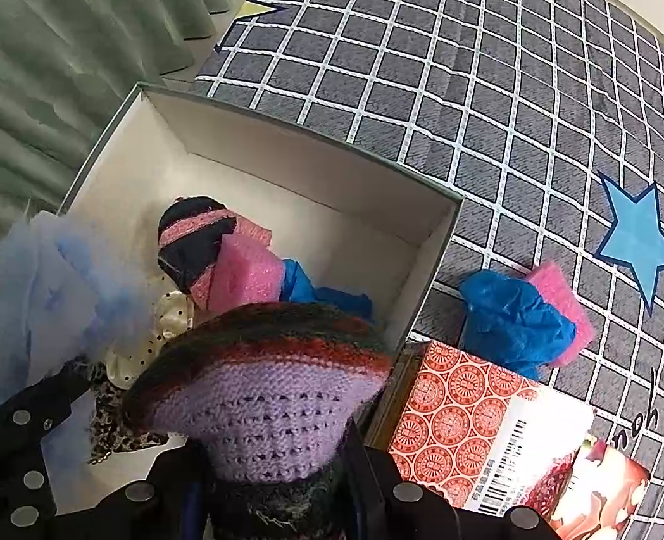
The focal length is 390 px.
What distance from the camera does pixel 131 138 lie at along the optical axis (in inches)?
8.50

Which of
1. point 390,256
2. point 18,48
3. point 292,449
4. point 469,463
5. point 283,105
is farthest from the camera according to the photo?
point 18,48

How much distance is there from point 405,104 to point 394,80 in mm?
26

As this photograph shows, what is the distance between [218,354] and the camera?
0.07 metres

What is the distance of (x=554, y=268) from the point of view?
9.92 inches

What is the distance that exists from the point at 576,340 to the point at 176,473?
0.890 ft

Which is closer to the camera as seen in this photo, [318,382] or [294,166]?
[318,382]

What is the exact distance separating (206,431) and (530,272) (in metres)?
0.26

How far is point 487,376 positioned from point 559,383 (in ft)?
0.63

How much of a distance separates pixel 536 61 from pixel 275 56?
0.832 ft

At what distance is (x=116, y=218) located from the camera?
0.779ft

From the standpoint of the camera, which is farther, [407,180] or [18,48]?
[18,48]

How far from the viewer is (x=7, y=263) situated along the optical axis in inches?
4.06

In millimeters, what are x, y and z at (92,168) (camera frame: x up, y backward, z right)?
(64, -193, -137)

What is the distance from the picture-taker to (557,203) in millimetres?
284

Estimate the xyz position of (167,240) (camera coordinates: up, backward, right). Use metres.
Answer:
(0.020, -0.223, -0.100)

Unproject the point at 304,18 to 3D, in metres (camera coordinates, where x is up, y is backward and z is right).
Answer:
(0.242, -0.317, -0.017)

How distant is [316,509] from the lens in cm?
7.1

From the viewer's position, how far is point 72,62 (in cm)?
56.0

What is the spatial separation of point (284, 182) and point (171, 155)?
90mm

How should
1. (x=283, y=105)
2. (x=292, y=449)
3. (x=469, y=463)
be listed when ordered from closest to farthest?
(x=292, y=449)
(x=469, y=463)
(x=283, y=105)

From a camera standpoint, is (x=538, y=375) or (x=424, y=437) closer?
(x=424, y=437)

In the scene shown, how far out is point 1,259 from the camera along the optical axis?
0.10 m
